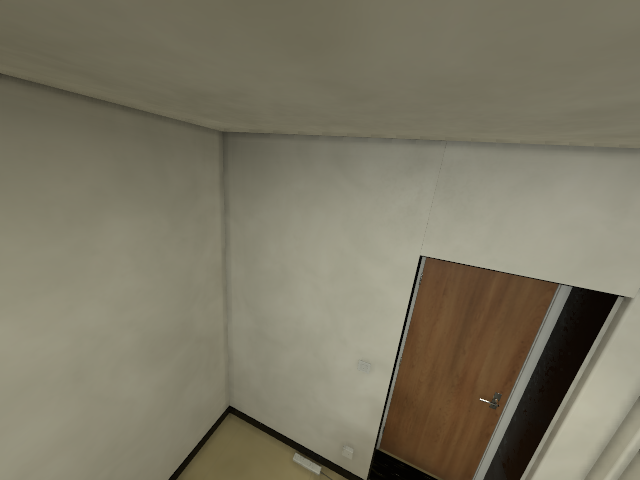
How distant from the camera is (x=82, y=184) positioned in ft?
3.210

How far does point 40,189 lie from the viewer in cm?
87.1

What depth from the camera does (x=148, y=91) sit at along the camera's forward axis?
784 millimetres

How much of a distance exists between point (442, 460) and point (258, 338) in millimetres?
1907

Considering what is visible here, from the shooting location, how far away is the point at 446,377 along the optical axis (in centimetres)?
176.3

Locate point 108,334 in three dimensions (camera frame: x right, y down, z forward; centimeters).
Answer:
(-110.9, 49.5, 118.3)

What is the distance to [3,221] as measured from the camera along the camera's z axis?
0.805 meters

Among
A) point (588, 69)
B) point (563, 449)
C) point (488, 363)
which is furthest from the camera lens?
point (488, 363)

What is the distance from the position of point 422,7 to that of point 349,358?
1791 millimetres

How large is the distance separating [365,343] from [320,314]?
0.367 m

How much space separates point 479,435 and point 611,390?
1.051 meters

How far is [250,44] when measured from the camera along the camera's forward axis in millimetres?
413

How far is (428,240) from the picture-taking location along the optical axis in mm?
1263

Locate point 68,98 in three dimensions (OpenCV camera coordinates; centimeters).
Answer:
(-99.4, -55.9, 89.2)

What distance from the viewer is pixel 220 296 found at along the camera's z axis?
6.270 feet

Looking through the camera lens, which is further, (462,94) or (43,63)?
(43,63)

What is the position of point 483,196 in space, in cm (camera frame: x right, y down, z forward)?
(81.3, -21.6, 112.2)

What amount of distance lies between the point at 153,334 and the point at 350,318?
1267mm

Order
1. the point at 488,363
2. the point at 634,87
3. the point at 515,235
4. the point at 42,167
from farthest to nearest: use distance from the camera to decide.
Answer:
the point at 488,363 > the point at 515,235 > the point at 42,167 > the point at 634,87

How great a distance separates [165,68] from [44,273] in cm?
100.0

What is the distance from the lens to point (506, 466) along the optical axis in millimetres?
1582

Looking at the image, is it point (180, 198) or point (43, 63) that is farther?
point (180, 198)

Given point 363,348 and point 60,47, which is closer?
point 60,47
